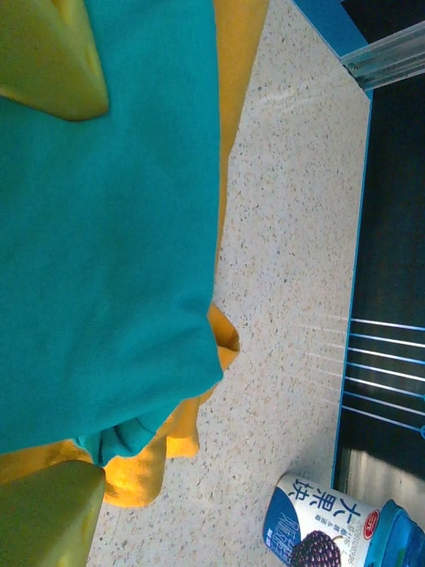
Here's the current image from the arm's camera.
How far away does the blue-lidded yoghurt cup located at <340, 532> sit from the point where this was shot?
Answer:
26.0 centimetres.
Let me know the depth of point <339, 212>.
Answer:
37.4 centimetres.
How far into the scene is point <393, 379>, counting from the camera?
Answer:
39.7 centimetres.
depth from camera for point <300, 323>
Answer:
33.0 centimetres.
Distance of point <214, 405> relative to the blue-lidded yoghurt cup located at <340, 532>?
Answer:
13.9 centimetres.
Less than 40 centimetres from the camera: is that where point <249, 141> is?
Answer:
Yes.
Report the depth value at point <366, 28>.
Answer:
39.5 centimetres.
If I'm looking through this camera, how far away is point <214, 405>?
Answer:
25.2 centimetres.
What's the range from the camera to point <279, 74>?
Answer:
28.3 centimetres.
